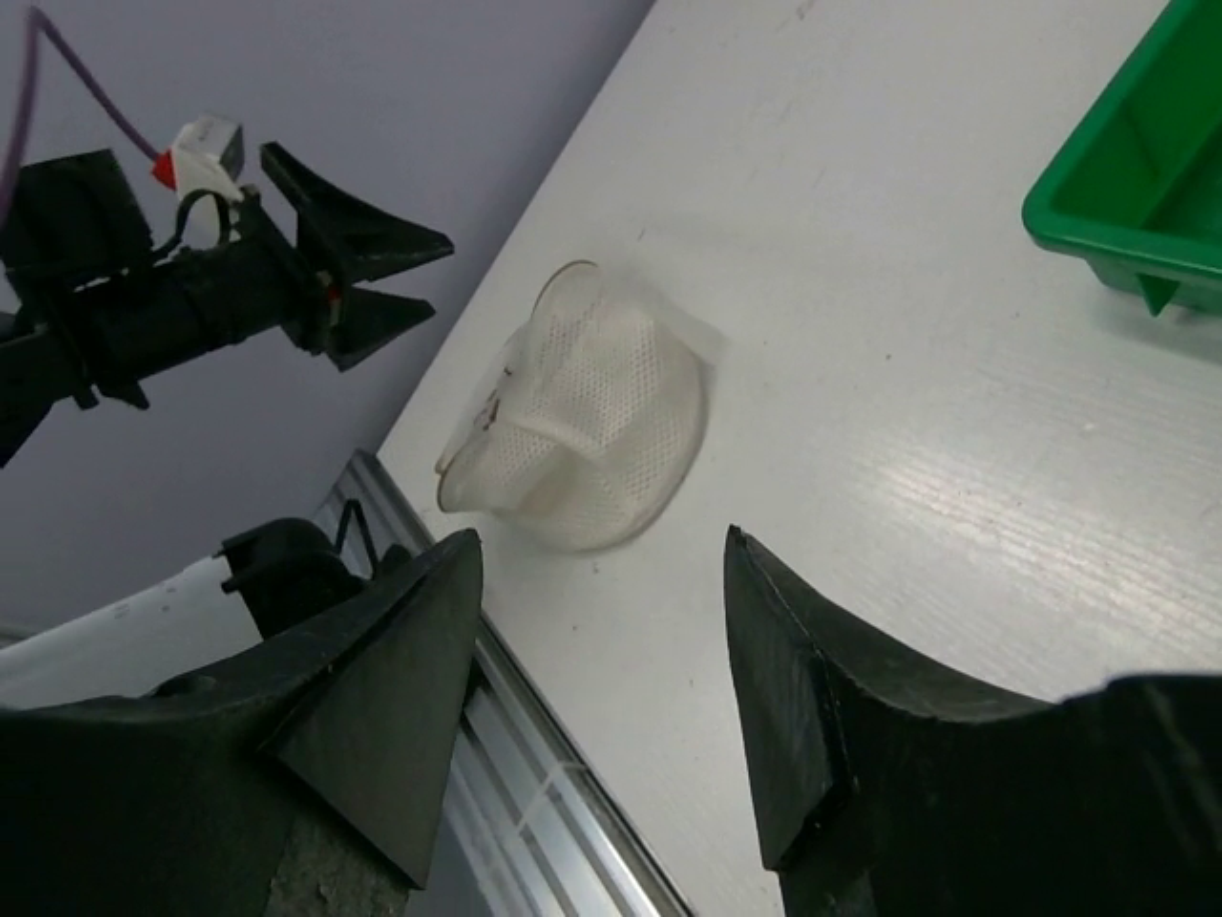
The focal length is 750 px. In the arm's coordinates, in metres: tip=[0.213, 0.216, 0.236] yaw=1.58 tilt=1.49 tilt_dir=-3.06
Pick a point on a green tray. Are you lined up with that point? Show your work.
Green tray: pixel (1127, 199)
Where the gripper would land if it went straight down: (1018, 743)
Offset right in the picture: about 0.112 m
Offset up in the picture: about 0.201 m
Picture right, in the arm's axes = (cos(yaw), sin(yaw)) = (cos(1.58), sin(1.58)) = (-0.009, 1.000)
Picture up, in the arm's axes = (-sin(yaw), cos(yaw)) = (-1.000, -0.009)
Move = offset right * picture right + offset up * picture up = 0.112 * (-0.009, 1.000) + 0.201 * (-1.000, -0.009) = (-0.202, 0.110) m
Goal = tip + move = (0.213, 0.216) + (-0.202, 0.110) = (0.011, 0.326) m
Length of the move = sqrt((-0.202)^2 + 0.110^2) = 0.230 m
Lined up (within 0.02 m)? 0.230 >= 0.02, so no
